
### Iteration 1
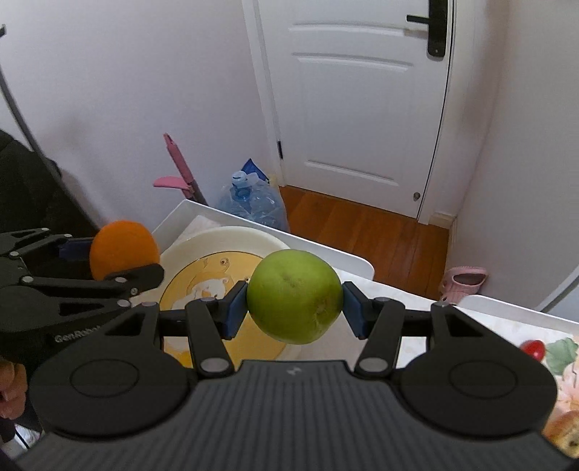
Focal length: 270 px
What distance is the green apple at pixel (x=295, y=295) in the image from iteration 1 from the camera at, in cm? Its depth is about 11.3 centimeters.
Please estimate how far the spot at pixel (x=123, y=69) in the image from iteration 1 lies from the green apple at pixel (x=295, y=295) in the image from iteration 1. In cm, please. Looks like 80.8 centimeters.

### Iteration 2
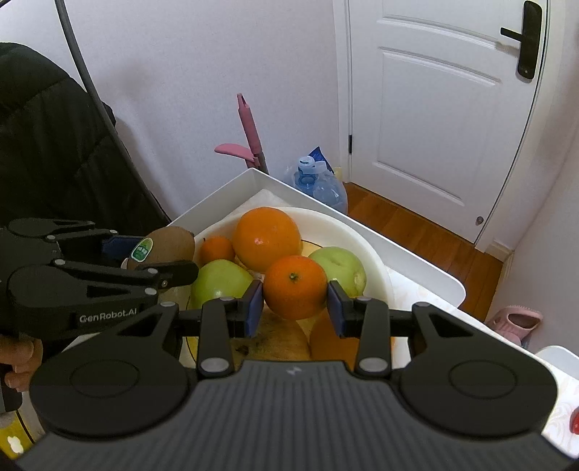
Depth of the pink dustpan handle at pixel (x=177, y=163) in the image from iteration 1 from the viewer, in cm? Maybe 47.7 centimeters.

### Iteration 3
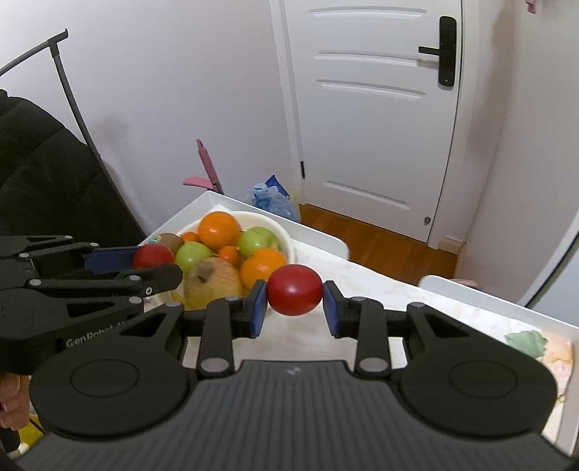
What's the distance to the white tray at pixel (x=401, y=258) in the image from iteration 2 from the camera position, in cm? Somewhere near 22.7 centimeters.

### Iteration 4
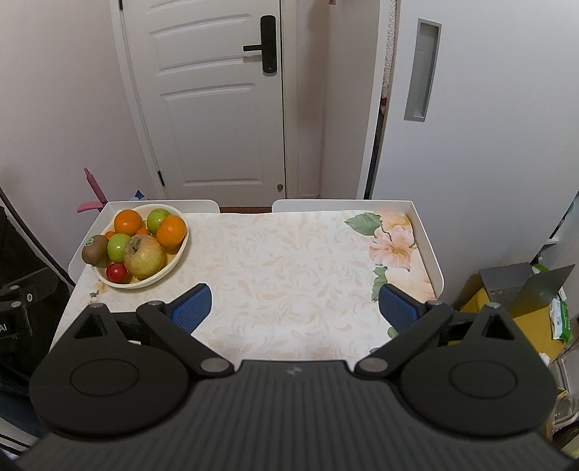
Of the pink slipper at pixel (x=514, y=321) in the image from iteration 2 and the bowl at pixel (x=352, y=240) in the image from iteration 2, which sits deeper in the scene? The pink slipper is deeper.
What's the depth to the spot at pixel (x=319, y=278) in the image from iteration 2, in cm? Estimated at 13.3 centimeters.
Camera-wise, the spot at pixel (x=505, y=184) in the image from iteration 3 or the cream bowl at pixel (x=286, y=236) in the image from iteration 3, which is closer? The cream bowl at pixel (x=286, y=236) in the image from iteration 3 is nearer.
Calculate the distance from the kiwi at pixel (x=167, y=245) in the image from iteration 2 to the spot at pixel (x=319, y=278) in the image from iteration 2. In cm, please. About 12.1 centimeters.
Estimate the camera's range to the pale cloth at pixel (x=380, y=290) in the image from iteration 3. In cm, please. I'd say 32.1 centimeters.
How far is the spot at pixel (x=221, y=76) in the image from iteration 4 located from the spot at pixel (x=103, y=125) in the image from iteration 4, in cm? Around 60.9 centimeters, point to point.
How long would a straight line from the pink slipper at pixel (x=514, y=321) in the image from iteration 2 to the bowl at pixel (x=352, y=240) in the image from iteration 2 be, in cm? My estimate is 54.8 centimeters.
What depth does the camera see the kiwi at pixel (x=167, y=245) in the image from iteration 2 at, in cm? I'd say 18.8 centimeters.
